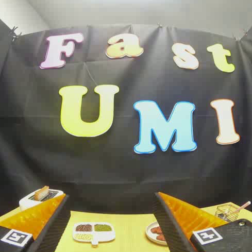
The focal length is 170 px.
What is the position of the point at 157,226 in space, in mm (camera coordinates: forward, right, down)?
(529, 131, 433)

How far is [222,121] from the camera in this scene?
856 mm

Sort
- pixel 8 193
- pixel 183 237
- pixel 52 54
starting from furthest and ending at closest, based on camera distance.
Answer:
pixel 52 54 > pixel 8 193 > pixel 183 237

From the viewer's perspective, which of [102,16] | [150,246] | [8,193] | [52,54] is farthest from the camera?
[102,16]

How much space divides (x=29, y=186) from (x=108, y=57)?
92.8 cm

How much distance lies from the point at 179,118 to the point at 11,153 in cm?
91.0

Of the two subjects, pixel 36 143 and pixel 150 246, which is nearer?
pixel 150 246

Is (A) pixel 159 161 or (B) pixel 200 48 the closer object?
(A) pixel 159 161

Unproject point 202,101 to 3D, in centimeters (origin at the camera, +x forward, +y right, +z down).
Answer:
(87.3, 43.3, -15.7)

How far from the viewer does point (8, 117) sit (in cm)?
76.9

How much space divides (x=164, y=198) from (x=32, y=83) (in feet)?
3.132

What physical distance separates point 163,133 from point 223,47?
943 millimetres

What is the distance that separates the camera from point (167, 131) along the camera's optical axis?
822 mm

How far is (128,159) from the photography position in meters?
0.781

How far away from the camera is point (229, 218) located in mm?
479

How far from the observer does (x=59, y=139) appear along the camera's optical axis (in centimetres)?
77.1

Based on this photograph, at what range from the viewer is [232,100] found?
2.930 ft

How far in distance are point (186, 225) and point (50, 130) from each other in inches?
31.63

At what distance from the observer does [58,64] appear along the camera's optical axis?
86.6cm

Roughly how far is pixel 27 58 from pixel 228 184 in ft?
4.902

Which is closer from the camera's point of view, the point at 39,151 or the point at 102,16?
the point at 39,151

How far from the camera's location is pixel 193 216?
0.096 meters

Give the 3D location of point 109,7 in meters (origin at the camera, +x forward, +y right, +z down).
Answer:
(1.713, -0.168, -1.826)
